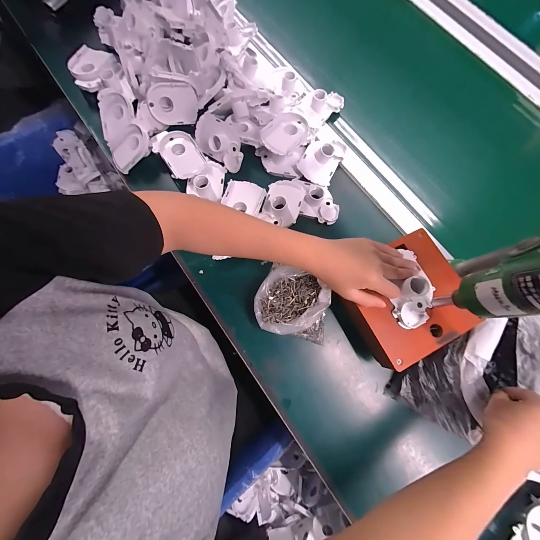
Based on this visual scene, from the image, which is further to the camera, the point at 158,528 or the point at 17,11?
the point at 17,11

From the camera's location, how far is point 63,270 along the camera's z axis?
0.709ft

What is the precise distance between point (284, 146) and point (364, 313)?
0.314 metres

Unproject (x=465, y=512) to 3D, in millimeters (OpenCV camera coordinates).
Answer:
(194, 240, 243)

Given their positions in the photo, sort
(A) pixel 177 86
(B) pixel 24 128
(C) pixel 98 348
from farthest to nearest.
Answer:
(B) pixel 24 128
(A) pixel 177 86
(C) pixel 98 348

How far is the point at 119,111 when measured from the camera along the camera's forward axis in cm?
45.3

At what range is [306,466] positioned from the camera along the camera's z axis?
0.650 metres

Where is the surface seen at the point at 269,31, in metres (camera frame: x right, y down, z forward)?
(-0.001, -1.049, 1.080)

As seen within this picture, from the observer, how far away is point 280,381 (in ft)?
1.216

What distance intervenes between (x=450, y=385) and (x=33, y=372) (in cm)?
45.4

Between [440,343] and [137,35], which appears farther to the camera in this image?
[137,35]

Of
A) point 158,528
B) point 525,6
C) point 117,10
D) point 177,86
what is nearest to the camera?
point 158,528

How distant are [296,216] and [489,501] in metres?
0.406

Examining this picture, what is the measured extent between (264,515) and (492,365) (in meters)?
0.551

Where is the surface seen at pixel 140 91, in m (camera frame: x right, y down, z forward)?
(-0.233, -0.320, 0.441)

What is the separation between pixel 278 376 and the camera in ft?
1.222

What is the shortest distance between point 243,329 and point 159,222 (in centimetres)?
20.3

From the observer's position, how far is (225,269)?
16.13 inches

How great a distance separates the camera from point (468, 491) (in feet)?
0.835

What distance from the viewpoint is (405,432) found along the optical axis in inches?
16.68

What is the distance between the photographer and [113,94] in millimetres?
442

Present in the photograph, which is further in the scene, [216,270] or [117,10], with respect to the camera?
[117,10]

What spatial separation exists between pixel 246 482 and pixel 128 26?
855mm
